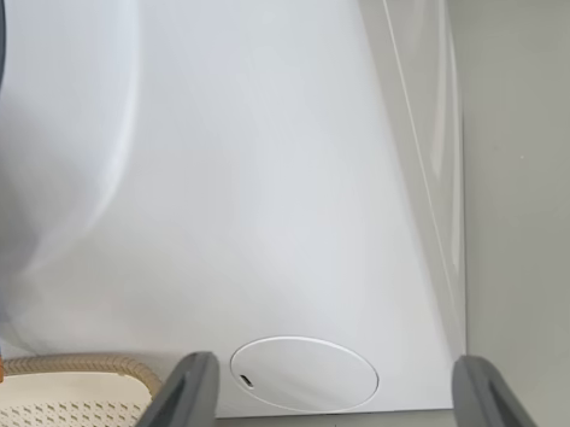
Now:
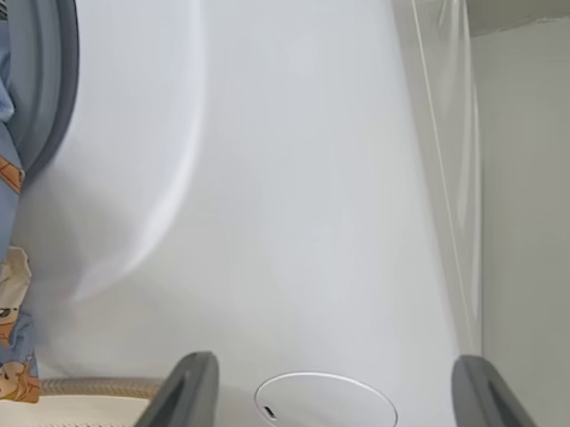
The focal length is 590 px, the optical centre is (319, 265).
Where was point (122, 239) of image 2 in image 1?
[72, 204]
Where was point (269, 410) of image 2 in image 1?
[246, 379]
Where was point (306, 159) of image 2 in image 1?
[257, 100]
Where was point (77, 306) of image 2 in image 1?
[34, 279]
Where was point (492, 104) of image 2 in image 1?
[471, 54]
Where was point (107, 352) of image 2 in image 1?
[72, 326]
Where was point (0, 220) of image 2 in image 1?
out of view
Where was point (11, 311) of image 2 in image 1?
out of view
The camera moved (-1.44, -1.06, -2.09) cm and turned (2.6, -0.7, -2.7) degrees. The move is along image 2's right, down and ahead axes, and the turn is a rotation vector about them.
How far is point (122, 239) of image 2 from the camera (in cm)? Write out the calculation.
Match in image 1: (72, 204)
Lens distortion: small
Without the rotation = (72, 204) rotated by (-2.6, 0.7, 2.7) degrees = (84, 220)
Shift in x = 84 - 122 = -38 px
Pixels from centre = 84 - 319 = -235 px
Depth = (focal length × move right - pixels from centre × move ahead) / shift = (590 × (-1.44) - (-235) × (-2.09)) / (-38) = (-849.6 - 491.15) / (-38) = -1340.75 / (-38) = 35.3 cm
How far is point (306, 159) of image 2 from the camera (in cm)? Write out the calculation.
Match in image 1: (257, 100)
Lens distortion: small
Without the rotation = (257, 100) rotated by (-2.6, 0.7, 2.7) degrees = (272, 126)
Shift in x = 272 - 306 = -34 px
Pixels from centre = 272 - 319 = -47 px
Depth = (focal length × move right - pixels from centre × move ahead) / shift = (590 × (-1.44) - (-47) × (-2.09)) / (-34) = (-849.6 - 98.23) / (-34) = -947.83 / (-34) = 27.9 cm
